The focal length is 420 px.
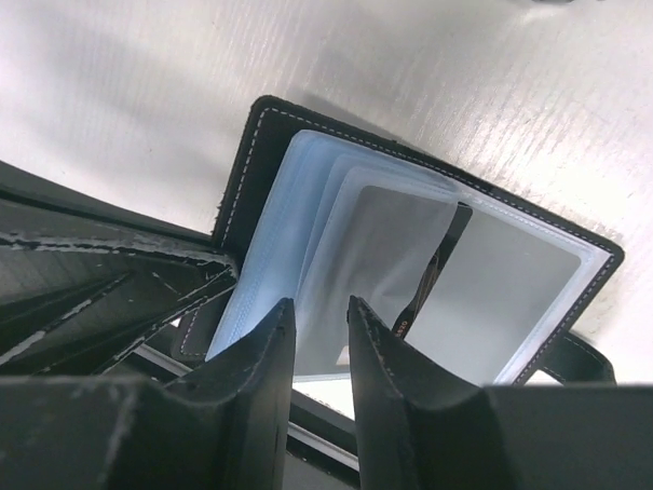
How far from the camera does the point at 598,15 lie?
0.466 ft

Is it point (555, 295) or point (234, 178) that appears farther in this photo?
point (555, 295)

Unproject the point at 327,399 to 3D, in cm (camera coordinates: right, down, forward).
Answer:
(0.1, 8.0, 21.4)

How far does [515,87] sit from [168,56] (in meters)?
0.14

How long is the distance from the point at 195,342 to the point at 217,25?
0.12m

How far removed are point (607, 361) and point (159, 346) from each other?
21.8 centimetres

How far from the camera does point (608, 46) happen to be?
14.4 cm

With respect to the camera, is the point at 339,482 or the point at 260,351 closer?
the point at 260,351

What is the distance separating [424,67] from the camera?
157 millimetres

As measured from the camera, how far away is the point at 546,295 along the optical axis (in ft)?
0.55

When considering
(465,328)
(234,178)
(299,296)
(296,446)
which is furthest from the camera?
(296,446)

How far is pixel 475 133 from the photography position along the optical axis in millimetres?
161

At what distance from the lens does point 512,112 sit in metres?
0.16

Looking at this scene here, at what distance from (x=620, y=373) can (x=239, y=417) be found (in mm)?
188

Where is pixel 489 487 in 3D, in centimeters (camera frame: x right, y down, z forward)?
(1.3, 2.0, 3.3)

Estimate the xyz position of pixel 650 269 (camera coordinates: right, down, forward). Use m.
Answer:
(0.126, 0.010, 0.163)

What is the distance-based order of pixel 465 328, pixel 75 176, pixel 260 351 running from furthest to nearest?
pixel 75 176, pixel 465 328, pixel 260 351

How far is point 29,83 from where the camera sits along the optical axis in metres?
0.19

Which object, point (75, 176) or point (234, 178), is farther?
point (75, 176)

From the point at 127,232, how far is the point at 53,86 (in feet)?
0.40

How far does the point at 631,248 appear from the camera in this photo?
0.16 m

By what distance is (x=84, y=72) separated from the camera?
0.18m

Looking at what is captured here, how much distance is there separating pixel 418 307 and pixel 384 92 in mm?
88
